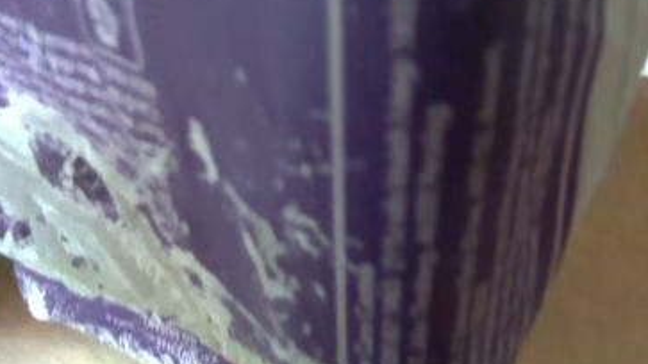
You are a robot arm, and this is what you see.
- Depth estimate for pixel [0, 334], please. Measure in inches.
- Around 19.9 in.
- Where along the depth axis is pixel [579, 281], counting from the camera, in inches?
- Around 12.5 in.
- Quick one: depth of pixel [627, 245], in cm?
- Around 30.9 cm.
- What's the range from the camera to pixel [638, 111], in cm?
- Around 32.2 cm.
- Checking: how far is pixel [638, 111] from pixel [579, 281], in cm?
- Around 10.6 cm.
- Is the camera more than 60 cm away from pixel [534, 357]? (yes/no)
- No.
